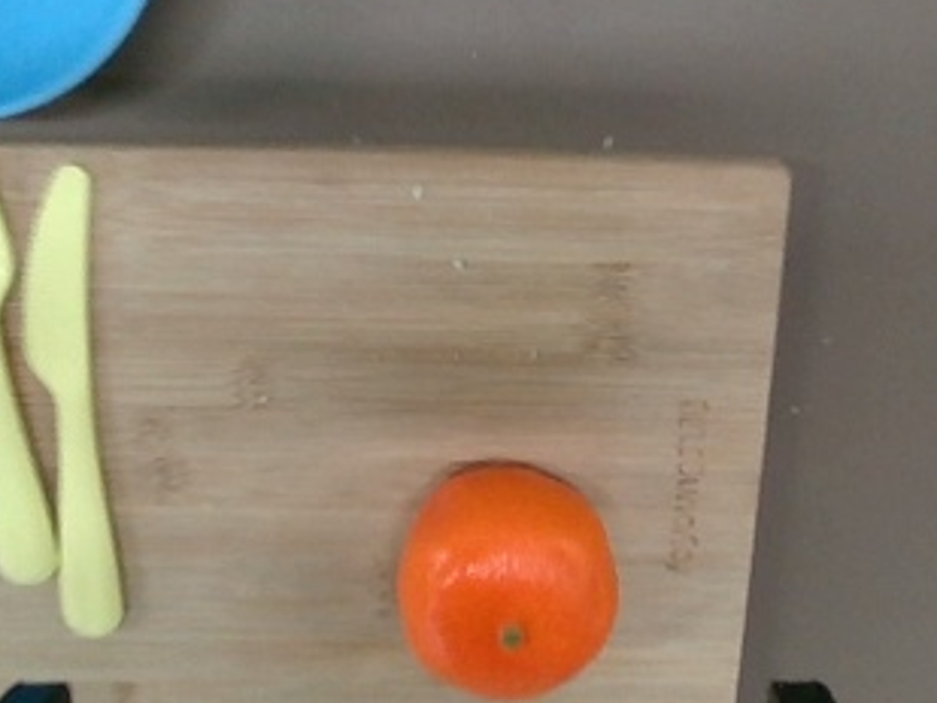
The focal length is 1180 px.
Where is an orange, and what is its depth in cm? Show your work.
Position in the image: (504, 583)
Edge pixels: (507, 465), (507, 698)
Span in pixels = 698 − 465 = 233 px
Real span ≈ 7.5 cm
Distance = focal length × real span / span in pixels = 1180 × 7.5 / 233 = 38.0 cm
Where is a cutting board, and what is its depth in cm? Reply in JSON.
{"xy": [329, 328], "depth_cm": 39.8}
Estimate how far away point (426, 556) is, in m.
0.376
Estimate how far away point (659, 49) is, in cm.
38.9
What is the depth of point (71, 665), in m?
0.433
